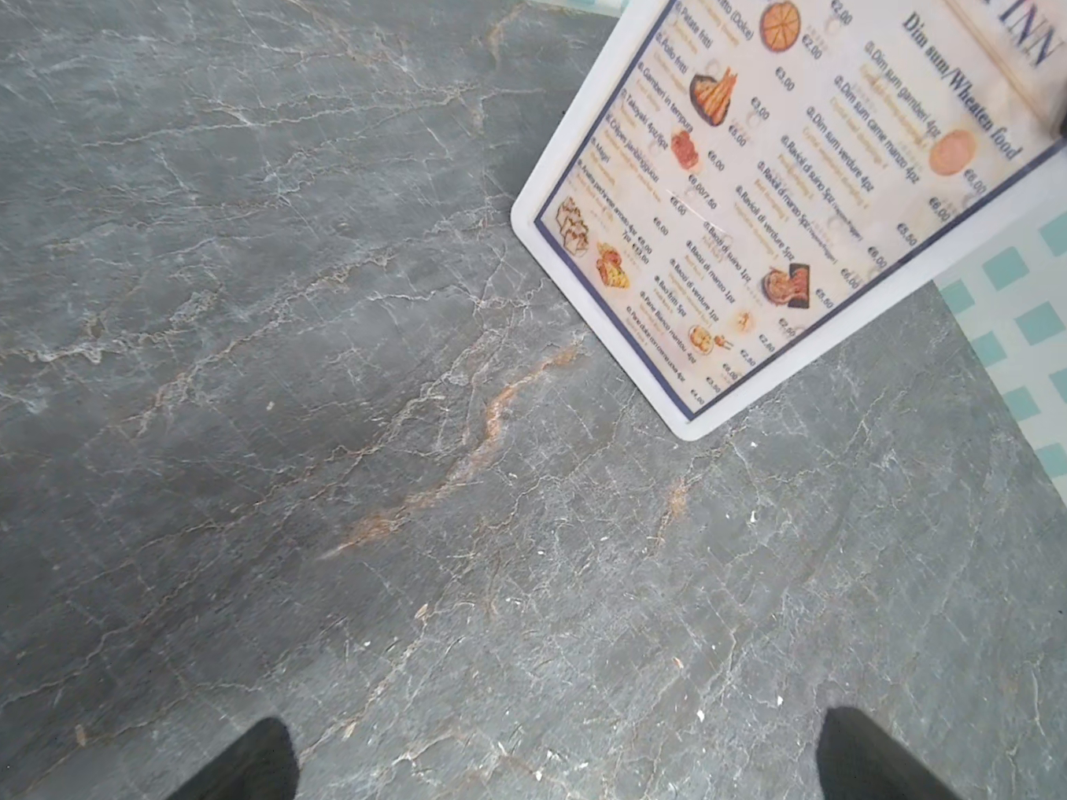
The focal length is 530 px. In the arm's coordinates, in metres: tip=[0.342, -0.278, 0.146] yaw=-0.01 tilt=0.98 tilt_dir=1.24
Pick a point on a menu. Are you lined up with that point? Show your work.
Menu: at (805, 130)
Spot straight below the gripper: (406, 734)
Gap right in the picture ≈ 0.111 m
Gap up in the picture ≈ 0.210 m
Picture right, in the arm's axes = (cos(yaw), sin(yaw)) = (cos(-0.01), sin(-0.01)) = (1.000, -0.010)
Picture up, in the arm's axes = (-sin(yaw), cos(yaw)) = (0.010, 1.000)
Move = gap right × picture right + gap up × picture up = 0.111 × (1.000, -0.010) + 0.210 × (0.010, 1.000) = (0.113, 0.209) m
Target = tip + move = (0.342, -0.278) + (0.113, 0.209) = (0.455, -0.069) m
Length of the move = √(0.113² + 0.209²) = 0.238 m
Lined up (within 0.02 m)? 0.238 ≥ 0.02, so no
